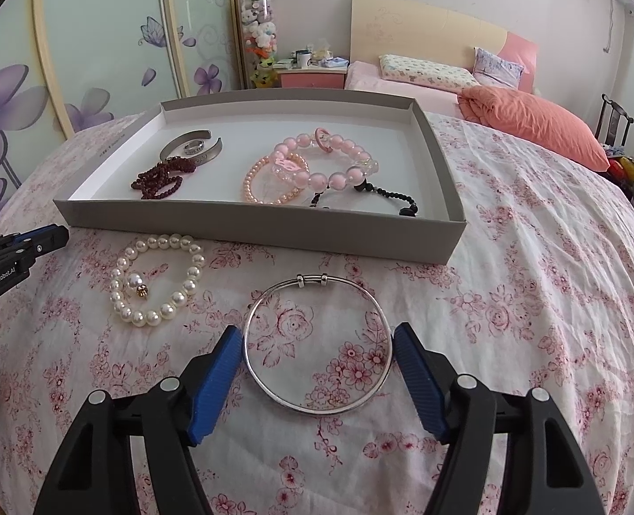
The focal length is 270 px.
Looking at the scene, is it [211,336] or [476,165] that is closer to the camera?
[211,336]

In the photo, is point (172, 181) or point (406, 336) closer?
point (406, 336)

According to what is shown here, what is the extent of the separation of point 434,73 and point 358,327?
178.1 cm

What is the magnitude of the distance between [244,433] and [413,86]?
1.69 meters

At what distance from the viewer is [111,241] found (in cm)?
16.8

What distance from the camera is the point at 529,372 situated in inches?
4.06

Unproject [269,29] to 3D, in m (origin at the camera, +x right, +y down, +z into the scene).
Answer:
(-0.344, -1.630, 1.418)

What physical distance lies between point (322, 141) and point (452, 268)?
148 millimetres

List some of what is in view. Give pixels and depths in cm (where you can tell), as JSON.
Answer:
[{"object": "thin silver bangle", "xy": [318, 343]}, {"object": "white pearl bracelet", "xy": [157, 277]}, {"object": "flowered cloth", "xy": [518, 326], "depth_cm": 12.2}]

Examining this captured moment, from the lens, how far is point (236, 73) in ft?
5.75

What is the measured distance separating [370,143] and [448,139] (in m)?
0.10

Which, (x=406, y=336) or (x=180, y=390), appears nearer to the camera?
(x=180, y=390)

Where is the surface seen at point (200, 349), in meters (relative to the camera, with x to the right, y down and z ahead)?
(-0.057, 0.045, 0.120)

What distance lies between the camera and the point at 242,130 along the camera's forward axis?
0.26m

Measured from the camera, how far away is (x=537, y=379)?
0.10m

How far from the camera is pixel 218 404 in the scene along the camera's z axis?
8.2cm

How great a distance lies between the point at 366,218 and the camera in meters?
0.13

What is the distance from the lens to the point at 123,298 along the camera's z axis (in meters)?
0.14
